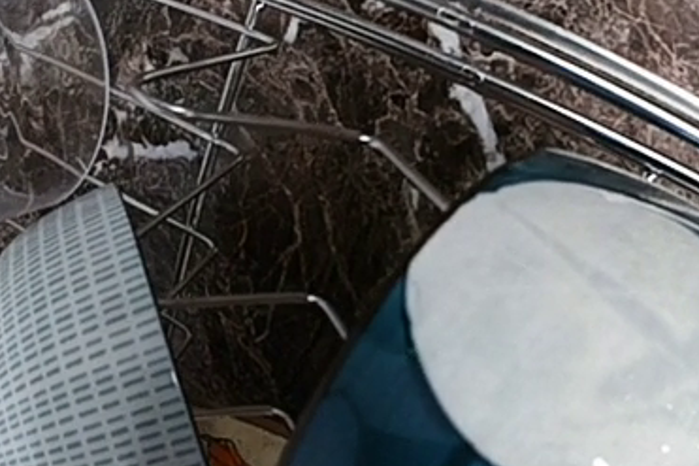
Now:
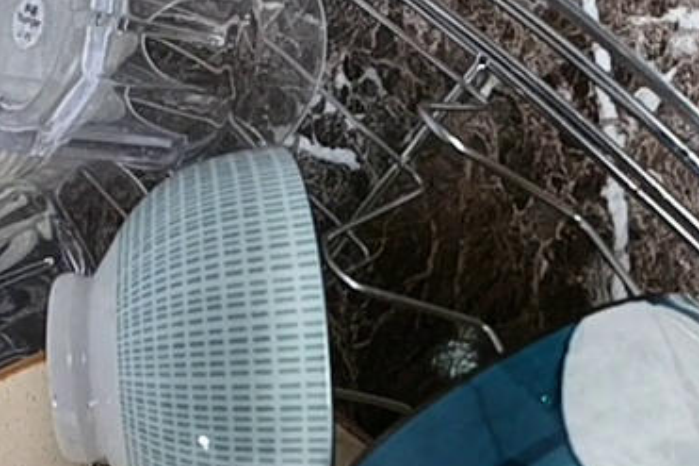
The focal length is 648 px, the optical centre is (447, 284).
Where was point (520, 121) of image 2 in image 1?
[339, 47]
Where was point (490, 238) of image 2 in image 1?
[349, 184]
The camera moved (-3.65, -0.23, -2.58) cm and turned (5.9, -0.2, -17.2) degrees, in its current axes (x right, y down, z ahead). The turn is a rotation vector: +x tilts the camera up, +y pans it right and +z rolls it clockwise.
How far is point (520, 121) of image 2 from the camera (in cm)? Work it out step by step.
Match in image 1: (339, 47)
Lens distortion: too large to triangulate
Estimated depth ≈ 21.0 cm
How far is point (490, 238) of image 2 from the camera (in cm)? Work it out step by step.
Match in image 1: (349, 184)
Lens distortion: small
With the camera's turn undone = (349, 184) rotated by (-5.9, 0.2, 17.2) degrees = (376, 227)
Disparity in x = 376 - 490 = -114 px
Pixels from centre = 376 - 447 = -71 px
Depth = (focal length · move right - pixels from centre · move ahead) / disparity = (648 · (-3.65) - (-71) · (-2.58)) / (-114) = (-2365.2 - 183.18) / (-114) = -2548.38 / (-114) = 22.4 cm
